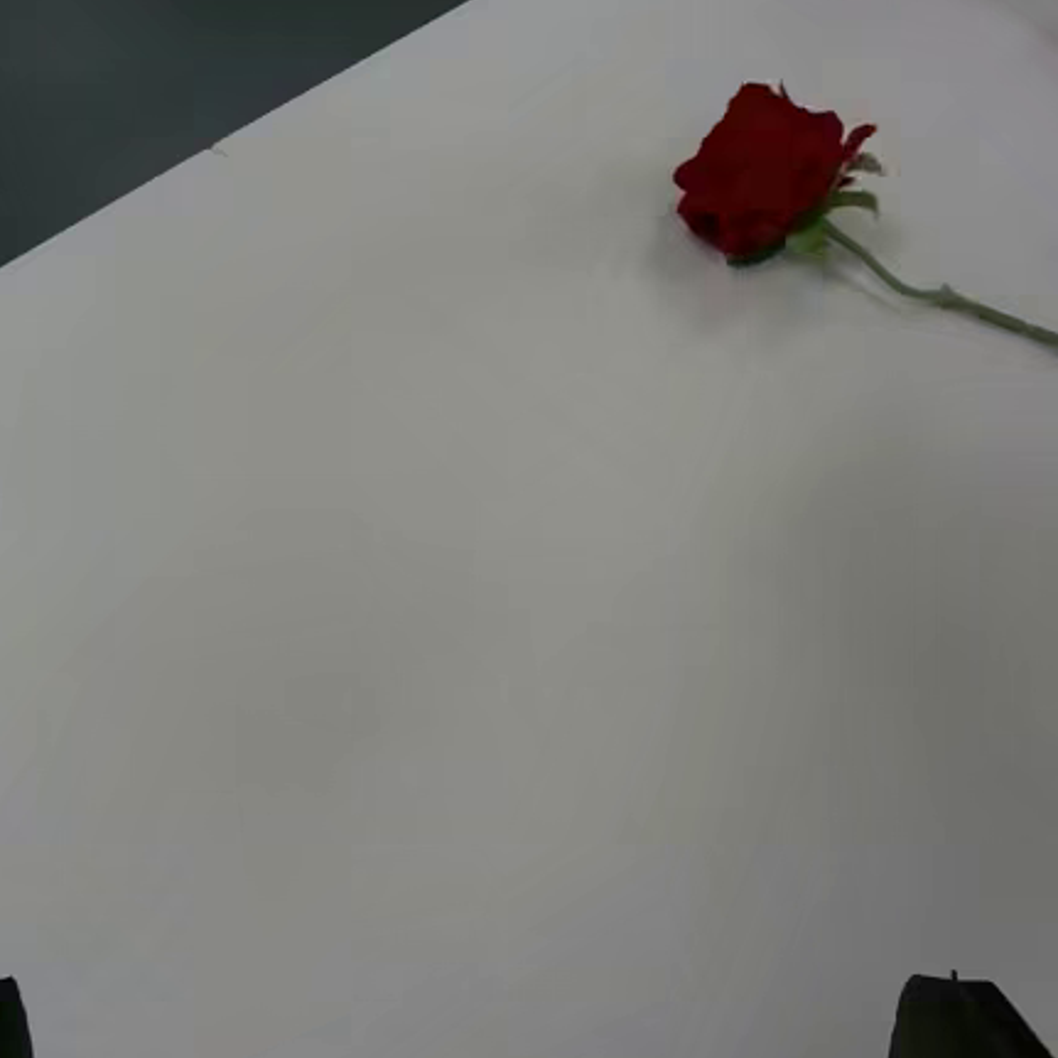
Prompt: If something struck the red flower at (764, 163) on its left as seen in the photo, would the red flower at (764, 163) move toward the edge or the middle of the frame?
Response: the edge

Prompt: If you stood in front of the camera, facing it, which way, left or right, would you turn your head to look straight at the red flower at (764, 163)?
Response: left

